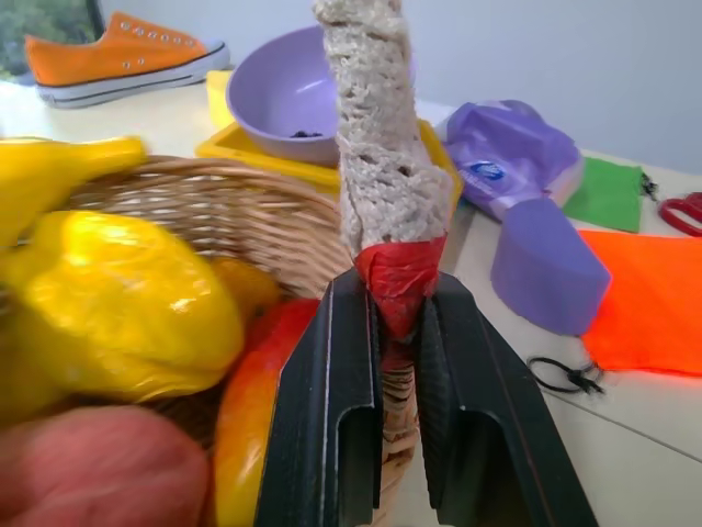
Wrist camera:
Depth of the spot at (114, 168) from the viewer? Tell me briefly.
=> 20.5 centimeters.
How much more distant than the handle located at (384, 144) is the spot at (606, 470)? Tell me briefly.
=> 13.9 centimeters more distance.
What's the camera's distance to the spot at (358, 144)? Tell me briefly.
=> Approximately 7.8 centimeters.
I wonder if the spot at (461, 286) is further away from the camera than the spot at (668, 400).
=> no
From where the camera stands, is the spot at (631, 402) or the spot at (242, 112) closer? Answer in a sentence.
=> That's the spot at (631, 402).
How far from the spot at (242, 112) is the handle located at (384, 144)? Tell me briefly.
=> approx 29.0 centimeters
